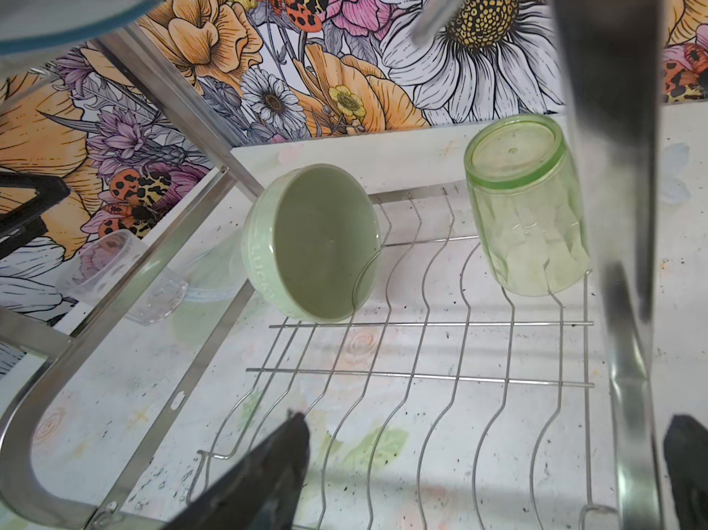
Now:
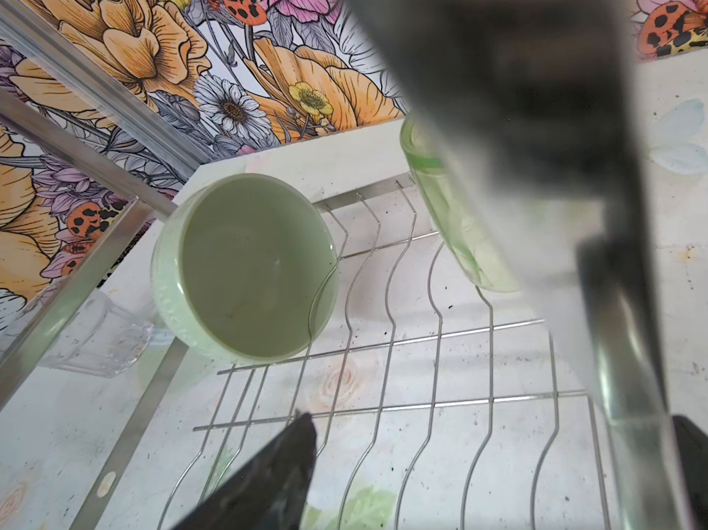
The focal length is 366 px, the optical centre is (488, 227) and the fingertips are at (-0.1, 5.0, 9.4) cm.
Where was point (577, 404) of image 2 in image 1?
[577, 393]
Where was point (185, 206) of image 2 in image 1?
[277, 184]
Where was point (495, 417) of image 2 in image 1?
[509, 393]
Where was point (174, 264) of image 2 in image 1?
[268, 230]
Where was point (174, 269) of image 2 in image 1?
[268, 233]
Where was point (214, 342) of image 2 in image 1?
[288, 297]
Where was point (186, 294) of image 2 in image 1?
[275, 254]
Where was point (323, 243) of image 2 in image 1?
[371, 231]
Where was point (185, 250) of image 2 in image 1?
[277, 220]
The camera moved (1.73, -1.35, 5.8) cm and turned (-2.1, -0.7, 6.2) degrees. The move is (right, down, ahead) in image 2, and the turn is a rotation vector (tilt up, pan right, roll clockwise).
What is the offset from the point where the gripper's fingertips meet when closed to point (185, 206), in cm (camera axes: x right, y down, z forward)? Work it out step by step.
Same point in image 1: (277, 184)
Lens distortion: small
Without the rotation = (277, 184) rotated by (2.1, 0.7, -6.2) degrees = (278, 193)
Disparity in x = 278 - 185 = 93 px
Pixels from centre = 278 - 488 = -210 px
Depth = (focal length × move right - pixels from centre × move ahead) / disparity = (366 × 1.73 - (-210) × 5.8) / 93 = (633.18 - (-1218)) / 93 = 1851.18 / 93 = 19.9 cm
Right of the camera = (x - centre x) × depth / focal length = (185 - 488) × 19.9 / 366 = -16.5 cm
Down from the camera = (y - centre y) × depth / focal length = (206 - 227) × 19.9 / 366 = -1.1 cm
From the fingertips = (right, down, depth) - fingertips = (-16.5, -1.1, 19.9) - (-0.1, 5.0, 9.4) = (-16.4, -6.1, 10.5) cm
Would the fingertips close on that exact spot? no
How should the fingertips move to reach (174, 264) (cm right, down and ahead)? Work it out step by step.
Same point in image 1: (268, 230)
Lens distortion: small
Without the rotation = (268, 230) rotated by (2.1, 0.7, -6.2) degrees = (275, 240)
Disparity in x = 275 - 174 = 101 px
Pixels from centre = 275 - 488 = -213 px
Depth = (focal length × move right - pixels from centre × move ahead) / disparity = (366 × 1.73 - (-213) × 5.8) / 101 = (633.18 - (-1235.4)) / 101 = 1868.58 / 101 = 18.5 cm
Right of the camera ≈ -15.9 cm
Down from the camera ≈ 1.7 cm
From the fingertips = (right, down, depth) - fingertips = (-15.9, 1.7, 18.5) - (-0.1, 5.0, 9.4) = (-15.8, -3.3, 9.1) cm
Would the fingertips close on that exact spot? no
